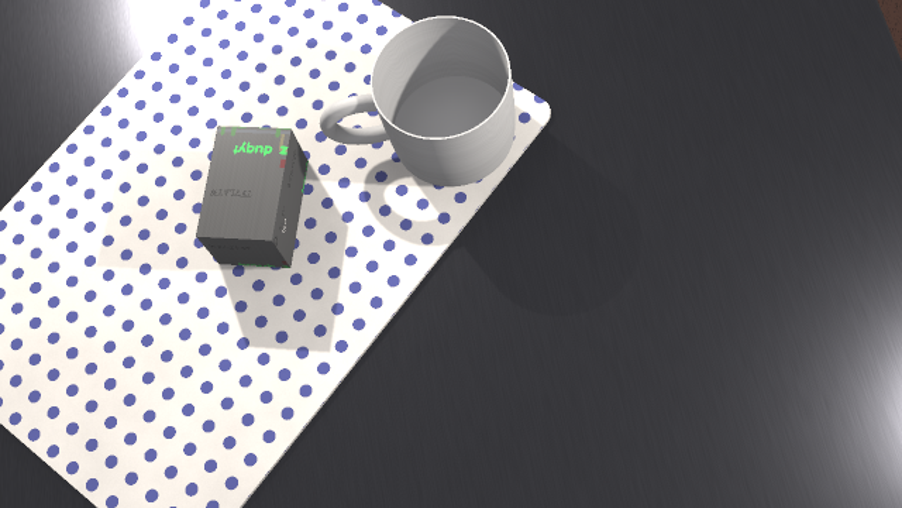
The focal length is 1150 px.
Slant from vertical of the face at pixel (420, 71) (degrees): 3
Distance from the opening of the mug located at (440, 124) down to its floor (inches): 2.4
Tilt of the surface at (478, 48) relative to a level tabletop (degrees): 89
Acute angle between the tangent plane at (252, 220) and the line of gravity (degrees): 90
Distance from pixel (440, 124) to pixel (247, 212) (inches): 5.2
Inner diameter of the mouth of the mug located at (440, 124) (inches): 3.0
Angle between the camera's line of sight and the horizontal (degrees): 67
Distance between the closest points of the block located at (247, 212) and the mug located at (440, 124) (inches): 0.6
